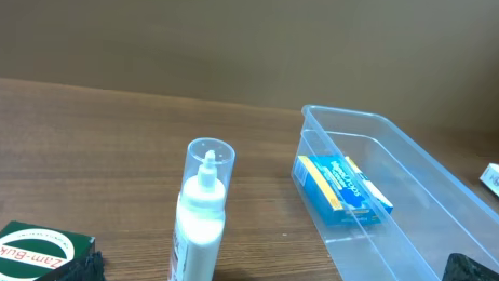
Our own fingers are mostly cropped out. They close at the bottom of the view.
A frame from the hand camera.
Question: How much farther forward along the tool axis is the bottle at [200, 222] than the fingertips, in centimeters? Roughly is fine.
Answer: It's 10 centimeters.

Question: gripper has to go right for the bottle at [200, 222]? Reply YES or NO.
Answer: NO.

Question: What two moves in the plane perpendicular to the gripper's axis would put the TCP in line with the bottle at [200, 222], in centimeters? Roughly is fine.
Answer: The in-plane displacement from the gripper axis to the bottle at [200, 222] amounts to 5 centimeters to the left and 6 centimeters down.

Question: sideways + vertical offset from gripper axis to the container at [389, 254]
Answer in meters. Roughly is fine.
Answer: You'd move 0.09 meters to the right and 0.12 meters down.

